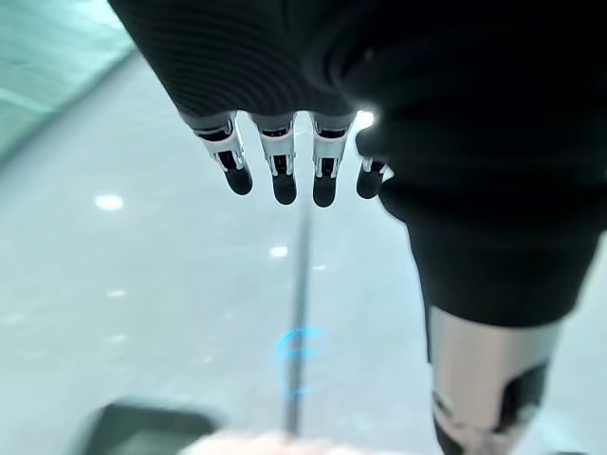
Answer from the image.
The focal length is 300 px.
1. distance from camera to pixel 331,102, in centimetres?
Depth: 8.2 centimetres.
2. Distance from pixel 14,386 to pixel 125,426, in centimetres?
I'd say 6.3 centimetres.
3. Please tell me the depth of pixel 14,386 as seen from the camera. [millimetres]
Somewhere near 162 millimetres.
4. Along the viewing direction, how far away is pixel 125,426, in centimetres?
Close to 17.4 centimetres.
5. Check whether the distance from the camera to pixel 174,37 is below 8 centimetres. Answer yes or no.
Yes
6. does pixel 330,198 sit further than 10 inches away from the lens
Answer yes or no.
No
